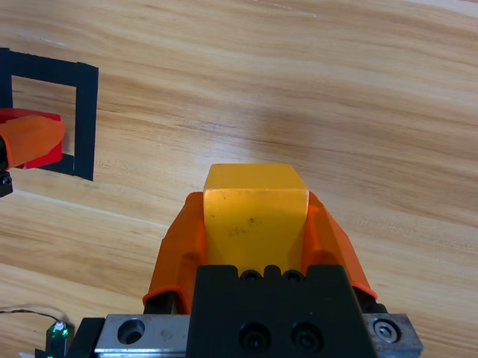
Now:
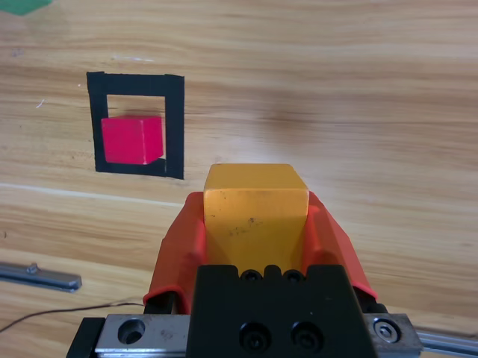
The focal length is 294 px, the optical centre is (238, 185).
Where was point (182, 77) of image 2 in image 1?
[96, 69]
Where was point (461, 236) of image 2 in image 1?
[379, 277]
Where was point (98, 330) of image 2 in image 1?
on the gripper
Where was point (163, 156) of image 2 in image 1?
[72, 153]
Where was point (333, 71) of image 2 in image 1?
[257, 84]
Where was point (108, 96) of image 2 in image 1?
[13, 77]
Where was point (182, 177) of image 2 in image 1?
[91, 179]
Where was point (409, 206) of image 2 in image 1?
hidden
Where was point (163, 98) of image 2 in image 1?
[74, 88]
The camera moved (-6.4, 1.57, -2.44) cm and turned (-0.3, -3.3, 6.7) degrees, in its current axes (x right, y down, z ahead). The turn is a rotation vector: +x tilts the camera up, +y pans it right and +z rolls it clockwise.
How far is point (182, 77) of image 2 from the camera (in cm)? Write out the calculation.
In image 1: (96, 69)
Lens distortion: small
Corrected for the turn = (96, 69) rotated by (0.3, 3.3, -6.7) degrees = (104, 86)
Disparity in x = 104 − 182 = -78 px
Pixels from centre = 104 − 238 = -134 px
Depth = (focal length × move right − pixels from centre × move ahead) ÷ disparity = (294 × (-6.4) − (-134) × (-2.44)) ÷ (-78) = (-1881.6 − 326.96) ÷ (-78) = -2208.56 ÷ (-78) = 28.3 cm
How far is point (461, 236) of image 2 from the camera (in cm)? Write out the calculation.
In image 1: (379, 277)
Lens distortion: small
Corrected for the turn = (379, 277) rotated by (0.3, 3.3, -6.7) degrees = (410, 260)
Disparity in x = 410 − 461 = -51 px
Pixels from centre = 410 − 238 = 172 px
Depth = (focal length × move right − pixels from centre × move ahead) ÷ disparity = (294 × (-6.4) − 172 × (-2.44)) ÷ (-51) = (-1881.6 − (-419.68)) ÷ (-51) = -1461.92 ÷ (-51) = 28.7 cm
